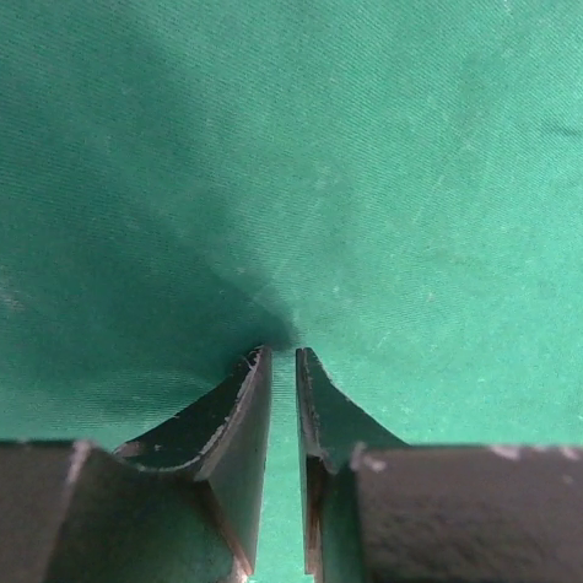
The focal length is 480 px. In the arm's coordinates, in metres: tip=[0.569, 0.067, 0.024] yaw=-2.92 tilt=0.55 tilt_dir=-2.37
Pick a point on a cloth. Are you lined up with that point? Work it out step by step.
Cloth: at (405, 189)
Where the gripper would land: (274, 342)
Offset right in the picture ~ 0.044 m
Offset up in the picture ~ 0.044 m
Picture right, in the arm's axes = (cos(yaw), sin(yaw)) = (cos(-2.92), sin(-2.92)) = (-0.976, -0.220)
Picture up, in the arm's axes = (-sin(yaw), cos(yaw)) = (0.220, -0.976)
Move = offset right * picture right + offset up * picture up = 0.044 * (-0.976, -0.220) + 0.044 * (0.220, -0.976) = (-0.033, -0.053) m
Target = tip + move = (0.569, 0.067) + (-0.033, -0.053) = (0.536, 0.014) m
Length of the move = sqrt((-0.033)**2 + (-0.053)**2) = 0.062 m
Lined up (within 0.02 m)? 0.062 >= 0.02, so no
